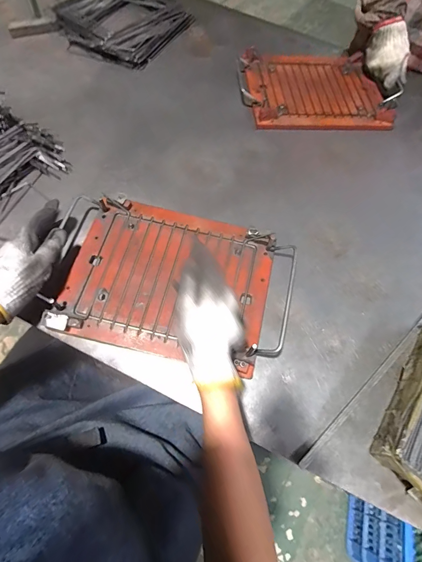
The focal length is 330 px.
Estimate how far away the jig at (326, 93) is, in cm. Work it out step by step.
Edge pixels: (242, 102), (394, 106)
Physical size ~ 34.7 cm
Size in pixels = sqrt((394 - 242)**2 + (106 - 102)**2) = 152 px
Distance = focal length * physical size / size in pixels = 330 * 34.7 / 152 = 75.3 cm
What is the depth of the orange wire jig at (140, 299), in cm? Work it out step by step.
Edge pixels: (70, 265), (289, 317)
Physical size ~ 35.1 cm
Size in pixels = sqrt((289 - 70)**2 + (317 - 265)**2) = 225 px
Distance = focal length * physical size / size in pixels = 330 * 35.1 / 225 = 51.5 cm
